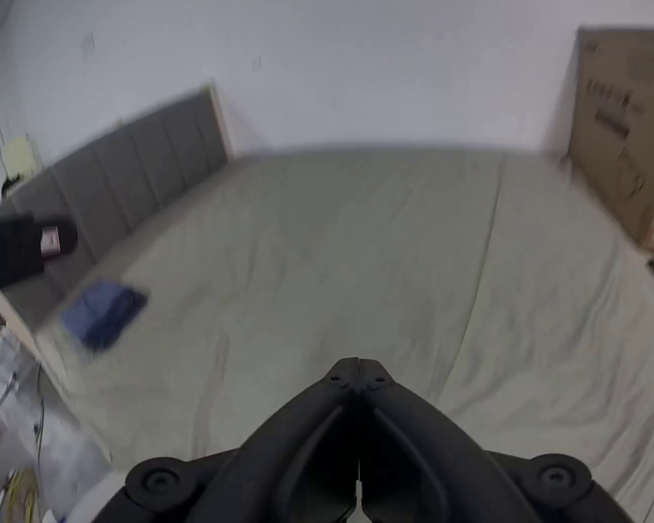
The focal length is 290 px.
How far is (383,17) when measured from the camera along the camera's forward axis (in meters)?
0.739

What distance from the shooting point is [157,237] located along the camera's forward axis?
31.06 inches

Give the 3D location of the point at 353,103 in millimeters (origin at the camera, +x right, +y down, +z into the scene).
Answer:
(92, -615, 1000)

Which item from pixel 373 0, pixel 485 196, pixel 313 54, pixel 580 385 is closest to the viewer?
pixel 580 385

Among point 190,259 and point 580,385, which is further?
point 190,259

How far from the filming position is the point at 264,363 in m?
0.401

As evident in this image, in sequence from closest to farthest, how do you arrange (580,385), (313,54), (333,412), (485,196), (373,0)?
(333,412)
(580,385)
(485,196)
(373,0)
(313,54)

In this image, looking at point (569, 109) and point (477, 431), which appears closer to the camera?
point (477, 431)

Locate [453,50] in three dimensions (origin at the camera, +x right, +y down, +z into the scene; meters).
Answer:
(0.419, -0.723, 0.734)

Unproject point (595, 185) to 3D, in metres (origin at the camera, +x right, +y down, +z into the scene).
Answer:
(0.805, -0.218, 0.582)

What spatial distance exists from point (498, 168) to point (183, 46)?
147.6 centimetres

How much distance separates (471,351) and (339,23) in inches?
43.31

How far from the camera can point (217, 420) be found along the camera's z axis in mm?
338

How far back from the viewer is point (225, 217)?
2.578 ft

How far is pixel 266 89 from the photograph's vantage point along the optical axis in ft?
3.516

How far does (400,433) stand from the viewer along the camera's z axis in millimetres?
65

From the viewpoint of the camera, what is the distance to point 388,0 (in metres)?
0.691

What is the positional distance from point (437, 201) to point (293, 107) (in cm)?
78.7

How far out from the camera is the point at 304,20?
32.57 inches

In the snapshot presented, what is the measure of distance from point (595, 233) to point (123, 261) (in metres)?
1.235

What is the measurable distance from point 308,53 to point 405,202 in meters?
0.754

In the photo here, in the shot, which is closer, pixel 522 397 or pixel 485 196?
pixel 522 397

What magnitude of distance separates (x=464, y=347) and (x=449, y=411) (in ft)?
0.320
